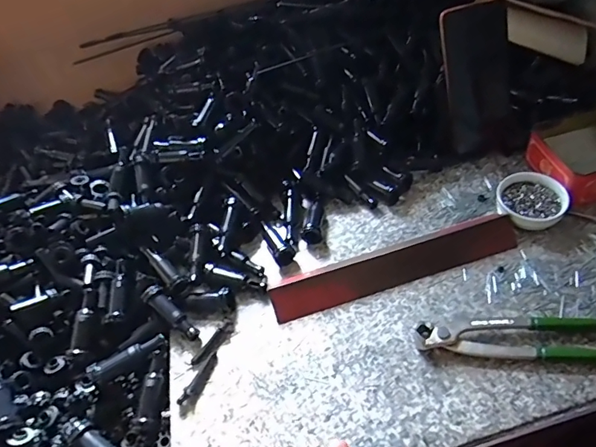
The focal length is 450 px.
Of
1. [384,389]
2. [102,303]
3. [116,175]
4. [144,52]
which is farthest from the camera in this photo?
[144,52]

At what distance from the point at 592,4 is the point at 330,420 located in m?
0.744

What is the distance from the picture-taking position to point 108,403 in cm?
43.6

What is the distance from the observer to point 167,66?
63.1 cm

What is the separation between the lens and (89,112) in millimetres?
712

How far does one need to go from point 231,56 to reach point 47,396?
1.428 feet

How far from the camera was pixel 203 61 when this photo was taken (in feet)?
1.935

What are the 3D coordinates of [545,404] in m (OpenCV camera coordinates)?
(0.205, 0.149, 0.352)

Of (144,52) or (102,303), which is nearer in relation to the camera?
(102,303)

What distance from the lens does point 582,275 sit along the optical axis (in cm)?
42.4

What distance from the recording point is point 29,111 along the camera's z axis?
0.715 metres

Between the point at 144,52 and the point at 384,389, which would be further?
the point at 144,52

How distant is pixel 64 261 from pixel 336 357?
287mm

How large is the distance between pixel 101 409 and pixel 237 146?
0.296 m

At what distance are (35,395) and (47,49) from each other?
0.487 meters

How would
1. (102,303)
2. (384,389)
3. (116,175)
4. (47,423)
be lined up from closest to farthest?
(384,389), (47,423), (102,303), (116,175)

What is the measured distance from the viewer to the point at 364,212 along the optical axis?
531 mm

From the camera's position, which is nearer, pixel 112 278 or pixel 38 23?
pixel 112 278

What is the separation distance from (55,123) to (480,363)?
0.662 metres

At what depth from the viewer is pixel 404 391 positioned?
0.384 m

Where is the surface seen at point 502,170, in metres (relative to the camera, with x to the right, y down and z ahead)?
(0.256, -0.065, 0.536)

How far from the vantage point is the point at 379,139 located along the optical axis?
1.783ft

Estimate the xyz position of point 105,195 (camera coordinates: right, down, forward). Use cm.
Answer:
(-20.9, -3.1, 53.1)
